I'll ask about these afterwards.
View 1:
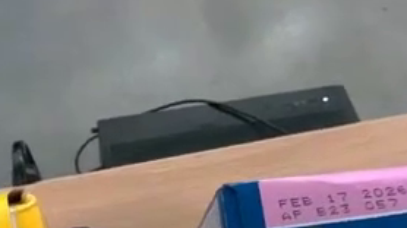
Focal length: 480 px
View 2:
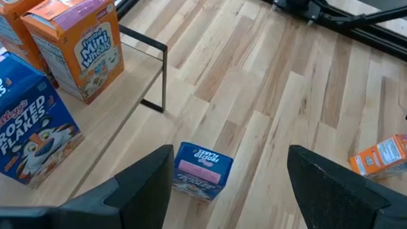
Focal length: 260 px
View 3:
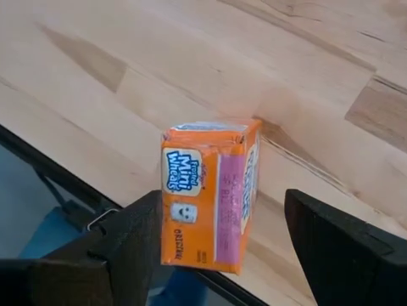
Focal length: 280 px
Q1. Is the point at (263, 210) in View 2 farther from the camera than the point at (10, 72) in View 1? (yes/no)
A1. no

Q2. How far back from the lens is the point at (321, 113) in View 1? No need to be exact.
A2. 3 ft

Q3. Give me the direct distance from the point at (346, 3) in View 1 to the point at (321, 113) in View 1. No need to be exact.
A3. 3 ft

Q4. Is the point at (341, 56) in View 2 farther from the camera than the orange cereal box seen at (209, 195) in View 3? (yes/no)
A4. yes

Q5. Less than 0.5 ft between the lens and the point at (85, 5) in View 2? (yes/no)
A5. no

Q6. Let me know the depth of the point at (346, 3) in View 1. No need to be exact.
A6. 5 ft

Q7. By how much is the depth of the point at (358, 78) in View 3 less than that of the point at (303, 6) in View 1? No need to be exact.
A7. 5 ft

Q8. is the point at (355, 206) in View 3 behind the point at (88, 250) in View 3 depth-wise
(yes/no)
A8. yes

